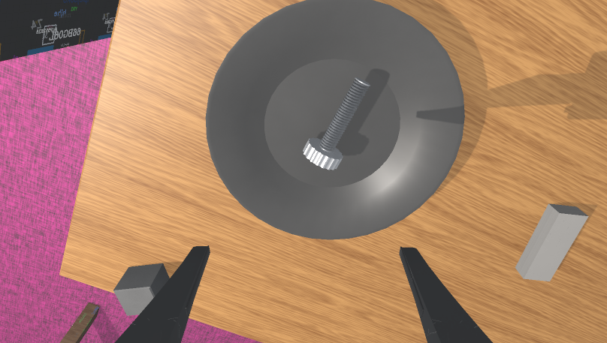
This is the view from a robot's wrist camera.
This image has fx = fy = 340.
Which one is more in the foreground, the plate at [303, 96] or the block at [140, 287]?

That's the plate.

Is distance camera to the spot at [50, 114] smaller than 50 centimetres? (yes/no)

no

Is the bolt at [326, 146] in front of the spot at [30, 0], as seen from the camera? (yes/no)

yes

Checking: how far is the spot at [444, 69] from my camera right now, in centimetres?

22.3 centimetres.

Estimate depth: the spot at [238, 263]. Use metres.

Its depth is about 0.330 metres.

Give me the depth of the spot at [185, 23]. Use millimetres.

Looks like 232 millimetres.

